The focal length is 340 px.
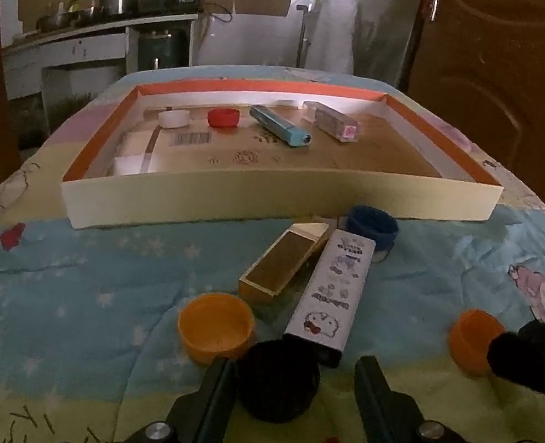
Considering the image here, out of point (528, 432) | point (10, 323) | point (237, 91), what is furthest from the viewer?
point (237, 91)

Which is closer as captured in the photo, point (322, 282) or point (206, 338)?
point (206, 338)

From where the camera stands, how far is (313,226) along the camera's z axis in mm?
176

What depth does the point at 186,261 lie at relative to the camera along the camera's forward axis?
0.554 feet

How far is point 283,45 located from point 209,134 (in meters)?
1.96

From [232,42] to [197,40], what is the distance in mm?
384

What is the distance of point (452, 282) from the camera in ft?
0.56

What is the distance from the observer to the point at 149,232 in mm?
185

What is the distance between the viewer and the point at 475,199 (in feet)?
0.71

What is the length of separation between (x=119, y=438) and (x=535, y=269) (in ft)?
0.88

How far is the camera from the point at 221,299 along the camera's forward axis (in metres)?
0.14

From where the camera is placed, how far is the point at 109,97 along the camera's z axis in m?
0.43

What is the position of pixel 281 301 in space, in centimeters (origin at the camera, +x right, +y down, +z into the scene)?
(0.4, 3.5, 14.8)

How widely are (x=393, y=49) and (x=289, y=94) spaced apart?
1.25 meters

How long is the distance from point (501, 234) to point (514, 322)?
3.39 inches

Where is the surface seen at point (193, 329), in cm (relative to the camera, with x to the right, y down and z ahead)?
(-3.2, 4.2, 12.7)

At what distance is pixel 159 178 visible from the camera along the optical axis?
176 mm

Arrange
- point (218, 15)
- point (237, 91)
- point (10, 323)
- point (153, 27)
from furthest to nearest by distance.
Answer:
point (218, 15) → point (153, 27) → point (237, 91) → point (10, 323)

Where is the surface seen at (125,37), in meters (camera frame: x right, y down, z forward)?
(-0.724, -0.930, 1.381)

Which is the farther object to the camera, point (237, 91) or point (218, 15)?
point (218, 15)

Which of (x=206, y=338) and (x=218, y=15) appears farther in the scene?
(x=218, y=15)

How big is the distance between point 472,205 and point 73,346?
0.854 ft

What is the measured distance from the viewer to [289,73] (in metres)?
0.59
